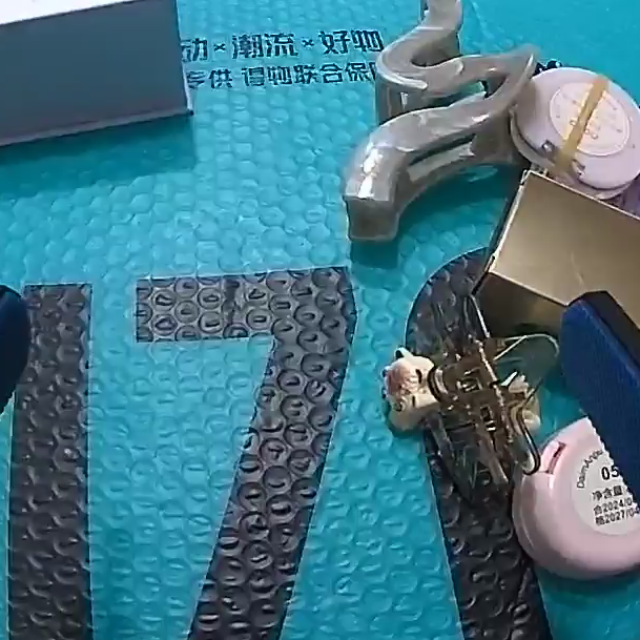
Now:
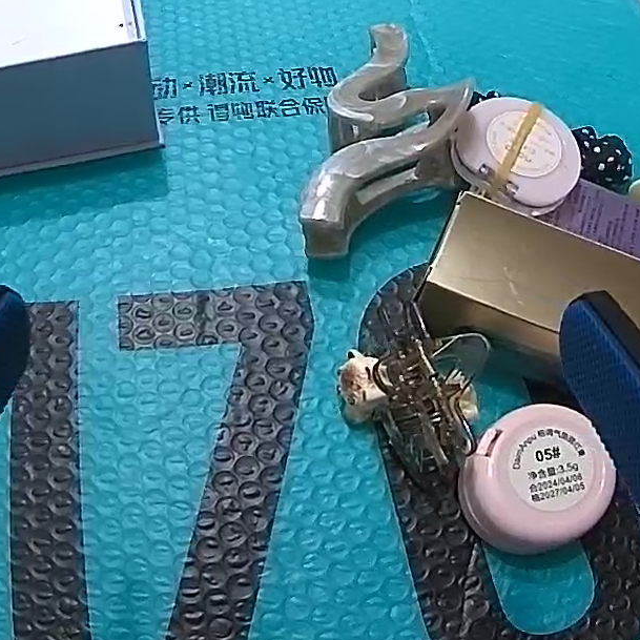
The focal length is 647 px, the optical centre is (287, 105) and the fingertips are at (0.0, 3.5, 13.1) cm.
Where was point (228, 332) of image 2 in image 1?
[259, 323]
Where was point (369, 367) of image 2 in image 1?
[421, 370]
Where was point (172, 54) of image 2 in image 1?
[203, 14]
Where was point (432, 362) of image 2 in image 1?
[494, 365]
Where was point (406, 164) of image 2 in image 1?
[461, 138]
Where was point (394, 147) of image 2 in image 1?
[450, 119]
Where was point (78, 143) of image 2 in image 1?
[98, 108]
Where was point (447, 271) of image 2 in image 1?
[509, 261]
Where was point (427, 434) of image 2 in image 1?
[482, 445]
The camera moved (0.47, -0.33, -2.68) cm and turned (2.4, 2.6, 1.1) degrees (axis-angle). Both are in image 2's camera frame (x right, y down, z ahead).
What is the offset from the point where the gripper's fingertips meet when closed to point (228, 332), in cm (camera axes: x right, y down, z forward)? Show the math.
Match in image 1: (259, 323)
Lens distortion: too large to triangulate
Depth ≈ 21.9 cm
Right of the camera ≈ -2.1 cm
Down from the camera ≈ 8.1 cm
Offset = (right, down, depth) − fingertips = (-2.1, 8.1, 21.9) − (0.0, 3.5, 13.1) = (-2.1, 4.6, 8.8) cm
Would closing now pinch that exact spot? no
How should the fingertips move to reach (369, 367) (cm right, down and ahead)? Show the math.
Match in image 1: (421, 370)
Lens distortion: significant, but it mostly cancels in the depth
With the camera's turn undone = (421, 370) rotated by (-2.4, -2.6, -1.1) degrees = (398, 397)
Disparity in y = 397 − 367 = 30 px
Pixels from centre = 397 − 105 = 292 px
Depth = (focal length × move down − pixels from centre × move ahead) ÷ disparity = (647 × (-0.33) − 292 × (-2.68)) ÷ 30 = (-213.51 − (-782.56)) ÷ 30 = 569.05 ÷ 30 = 19.0 cm
Right of the camera ≈ 2.6 cm
Down from the camera ≈ 8.2 cm
Offset = (right, down, depth) − fingertips = (2.6, 8.2, 19.0) − (0.0, 3.5, 13.1) = (2.6, 4.7, 5.9) cm
Would closing now pinch that exact spot? no
